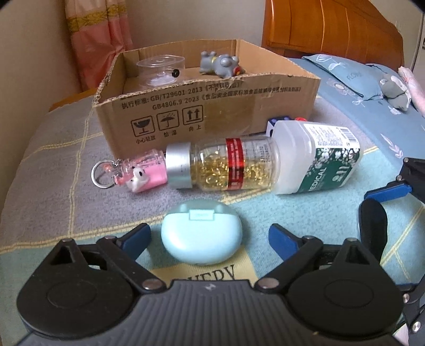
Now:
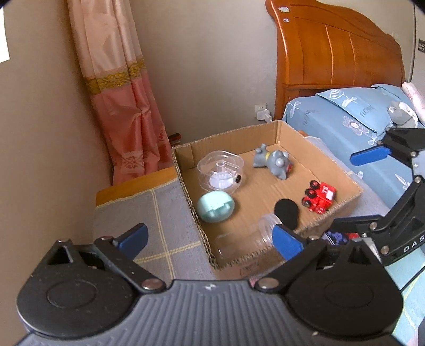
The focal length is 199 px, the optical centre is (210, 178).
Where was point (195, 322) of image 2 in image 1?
on the gripper
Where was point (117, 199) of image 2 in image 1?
[64, 105]
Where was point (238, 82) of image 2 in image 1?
[222, 37]
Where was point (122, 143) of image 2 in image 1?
[94, 79]
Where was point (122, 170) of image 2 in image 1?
hidden
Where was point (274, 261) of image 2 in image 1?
[188, 136]
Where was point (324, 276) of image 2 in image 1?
on the gripper
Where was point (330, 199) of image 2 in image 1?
hidden
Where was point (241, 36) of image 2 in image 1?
out of view
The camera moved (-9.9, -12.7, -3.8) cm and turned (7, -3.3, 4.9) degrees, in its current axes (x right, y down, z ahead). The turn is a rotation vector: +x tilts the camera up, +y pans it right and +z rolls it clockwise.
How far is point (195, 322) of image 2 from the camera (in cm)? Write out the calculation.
Match in image 1: it moves with the camera, so can't triangulate
Depth by eye ≈ 4.0 cm
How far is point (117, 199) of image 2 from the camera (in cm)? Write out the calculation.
Match in image 1: (64, 105)
Lens distortion: too large to triangulate
Depth by eye ≈ 37.3 cm
